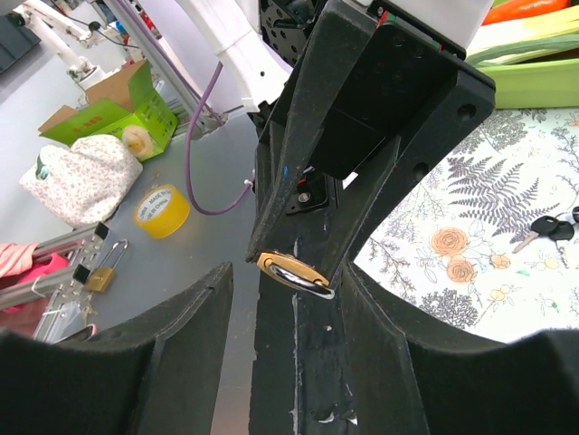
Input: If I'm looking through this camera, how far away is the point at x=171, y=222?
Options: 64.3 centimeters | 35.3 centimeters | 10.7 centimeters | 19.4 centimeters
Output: 64.3 centimeters
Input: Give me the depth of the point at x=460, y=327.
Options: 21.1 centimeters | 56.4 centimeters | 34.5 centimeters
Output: 34.5 centimeters
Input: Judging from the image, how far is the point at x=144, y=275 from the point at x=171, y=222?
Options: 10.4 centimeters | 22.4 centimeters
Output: 10.4 centimeters
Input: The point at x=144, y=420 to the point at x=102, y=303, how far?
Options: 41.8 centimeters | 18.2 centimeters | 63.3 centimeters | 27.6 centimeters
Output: 63.3 centimeters
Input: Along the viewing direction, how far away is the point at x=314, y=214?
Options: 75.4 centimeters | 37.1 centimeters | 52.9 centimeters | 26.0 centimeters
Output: 52.9 centimeters
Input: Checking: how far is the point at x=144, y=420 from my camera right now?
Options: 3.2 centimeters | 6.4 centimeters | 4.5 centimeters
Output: 6.4 centimeters
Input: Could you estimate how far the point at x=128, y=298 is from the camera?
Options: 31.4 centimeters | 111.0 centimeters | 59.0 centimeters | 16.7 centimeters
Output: 59.0 centimeters
